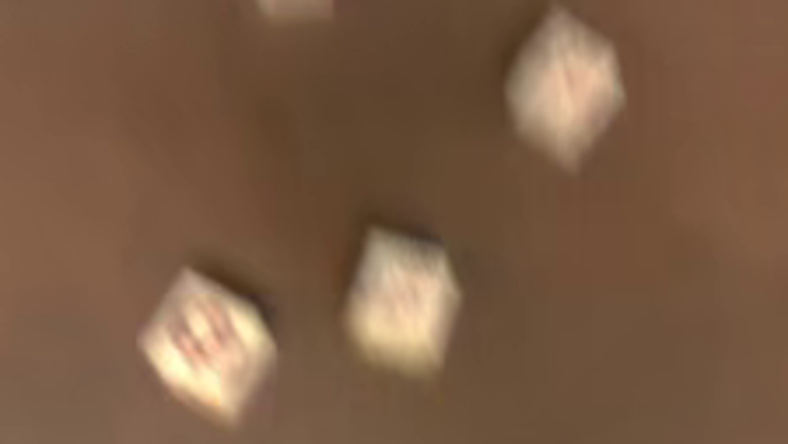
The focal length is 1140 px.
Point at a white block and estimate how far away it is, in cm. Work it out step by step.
Position in the image: (565, 82)
Opposite edges: (526, 139), (602, 38)
Size in the image = √((602 − 526)² + (139 − 38)²) = 126 px
True size ≈ 5.0 cm
Depth = focal length × true size / size in the image = 1140 × 5.0 / 126 = 45.2 cm
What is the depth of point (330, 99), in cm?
44.9
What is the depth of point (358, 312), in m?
0.398
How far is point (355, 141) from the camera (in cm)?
44.6
